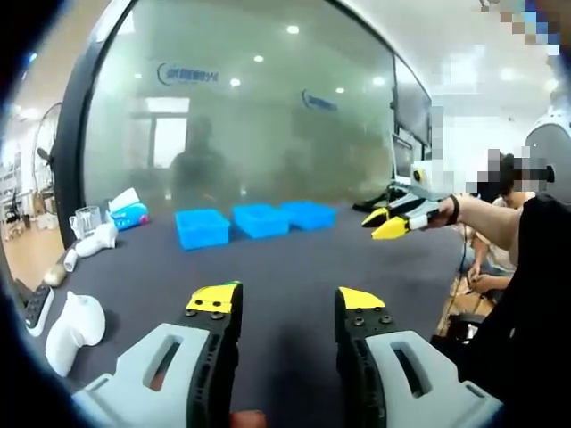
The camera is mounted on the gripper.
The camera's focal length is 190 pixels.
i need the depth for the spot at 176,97 Roughly 48.6cm
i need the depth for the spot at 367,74 Roughly 97.9cm
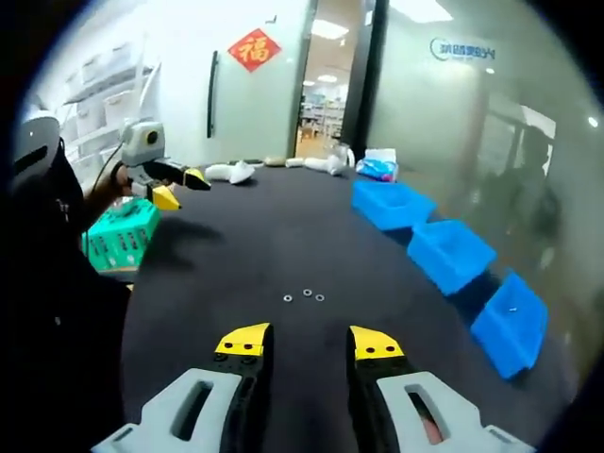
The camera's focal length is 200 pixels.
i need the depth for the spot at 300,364 Roughly 15.4cm
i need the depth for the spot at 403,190 Roughly 46.1cm
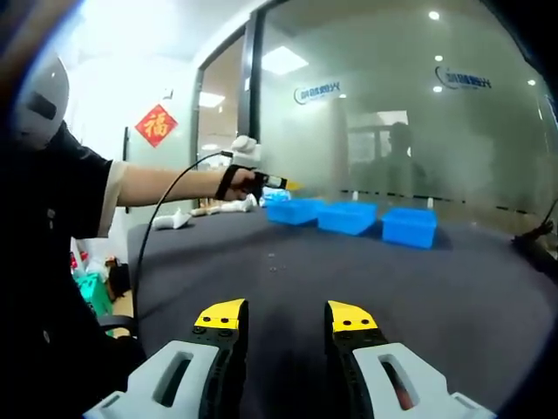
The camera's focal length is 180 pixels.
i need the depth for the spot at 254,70 Roughly 87.4cm
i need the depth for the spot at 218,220 Roughly 59.9cm
